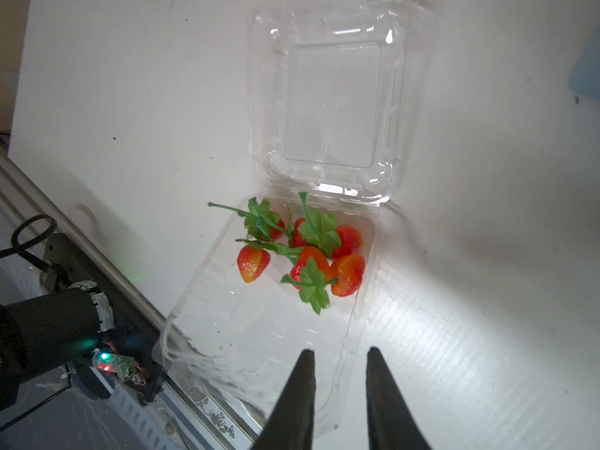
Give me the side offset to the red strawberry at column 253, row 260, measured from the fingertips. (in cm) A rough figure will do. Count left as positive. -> 5
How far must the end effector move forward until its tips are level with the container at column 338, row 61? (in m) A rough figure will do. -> 0.13
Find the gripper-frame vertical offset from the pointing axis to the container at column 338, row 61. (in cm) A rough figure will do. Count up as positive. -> 10
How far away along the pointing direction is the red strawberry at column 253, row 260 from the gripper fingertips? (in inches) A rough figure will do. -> 3
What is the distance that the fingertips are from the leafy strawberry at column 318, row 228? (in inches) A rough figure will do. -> 3
